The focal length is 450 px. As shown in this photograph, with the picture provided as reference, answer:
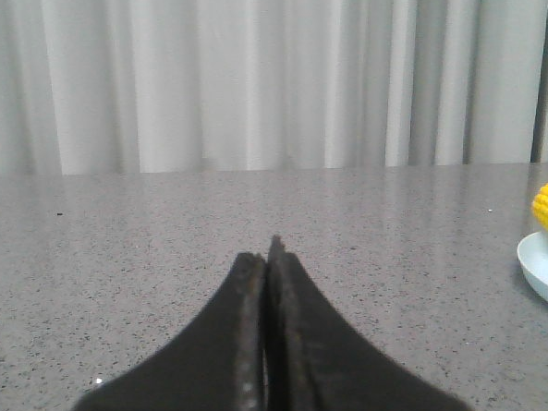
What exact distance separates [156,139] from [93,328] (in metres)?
0.465

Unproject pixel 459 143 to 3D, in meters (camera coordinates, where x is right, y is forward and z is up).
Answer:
(0.317, 0.778, 0.106)

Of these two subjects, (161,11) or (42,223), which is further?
(161,11)

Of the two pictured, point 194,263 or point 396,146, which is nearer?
point 194,263

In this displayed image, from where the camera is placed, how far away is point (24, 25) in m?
0.696

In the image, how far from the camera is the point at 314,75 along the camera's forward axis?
0.733 metres

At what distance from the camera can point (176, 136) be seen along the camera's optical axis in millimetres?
743

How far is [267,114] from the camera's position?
740mm

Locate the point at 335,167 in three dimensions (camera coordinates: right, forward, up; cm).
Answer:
(10.5, 76.9, 6.5)

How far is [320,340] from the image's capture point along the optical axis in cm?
7.8

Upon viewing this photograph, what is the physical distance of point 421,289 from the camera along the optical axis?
360 mm

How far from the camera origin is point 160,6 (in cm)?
67.6

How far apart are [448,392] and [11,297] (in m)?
0.321

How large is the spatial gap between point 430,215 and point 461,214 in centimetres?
3.6

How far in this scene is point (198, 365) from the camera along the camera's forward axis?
2.71 inches

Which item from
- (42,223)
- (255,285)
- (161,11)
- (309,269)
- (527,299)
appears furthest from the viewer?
(161,11)

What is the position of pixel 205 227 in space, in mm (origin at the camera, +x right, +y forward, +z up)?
(-76, 501, -24)

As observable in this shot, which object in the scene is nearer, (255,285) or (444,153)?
(255,285)

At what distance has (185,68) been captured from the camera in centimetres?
71.3

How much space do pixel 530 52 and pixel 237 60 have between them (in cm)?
47.3

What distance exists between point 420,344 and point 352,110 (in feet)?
1.691

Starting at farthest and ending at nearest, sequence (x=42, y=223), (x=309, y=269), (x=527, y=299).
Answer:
(x=42, y=223), (x=309, y=269), (x=527, y=299)

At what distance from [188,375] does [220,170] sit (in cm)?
71.7
